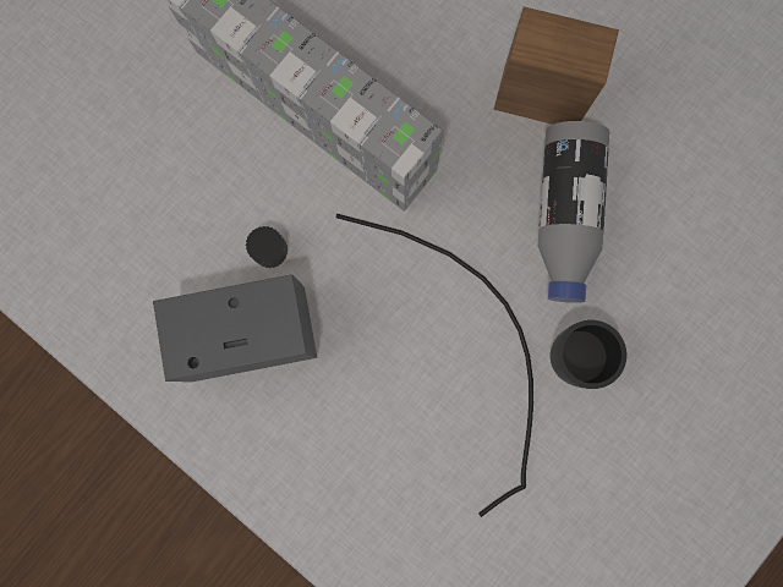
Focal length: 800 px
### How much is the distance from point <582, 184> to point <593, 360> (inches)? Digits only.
6

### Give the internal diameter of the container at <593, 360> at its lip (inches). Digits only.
2

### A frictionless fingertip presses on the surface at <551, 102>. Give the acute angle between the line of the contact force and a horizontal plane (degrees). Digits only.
0

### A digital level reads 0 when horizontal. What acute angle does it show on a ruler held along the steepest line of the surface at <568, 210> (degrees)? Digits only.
18

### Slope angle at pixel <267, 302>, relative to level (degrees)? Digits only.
0

